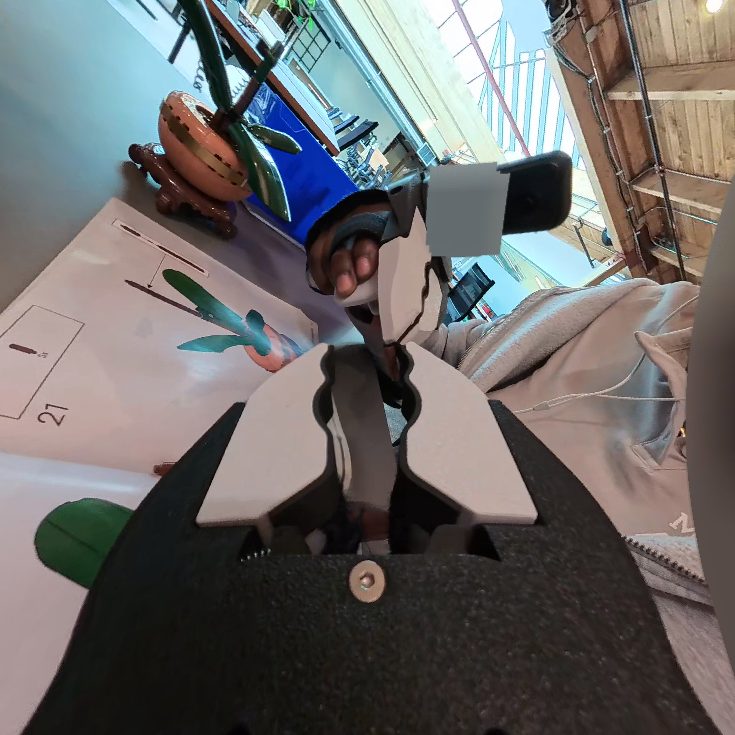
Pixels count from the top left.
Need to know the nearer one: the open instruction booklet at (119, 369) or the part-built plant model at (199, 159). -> The open instruction booklet.
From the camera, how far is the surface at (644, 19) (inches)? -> Roughly 112.4 inches.
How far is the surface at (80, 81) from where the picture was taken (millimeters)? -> Roughly 277 millimeters.
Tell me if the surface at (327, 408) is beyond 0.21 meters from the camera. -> No.
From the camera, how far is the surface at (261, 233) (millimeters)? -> Roughly 375 millimeters.
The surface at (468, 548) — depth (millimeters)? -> Roughly 67 millimeters.
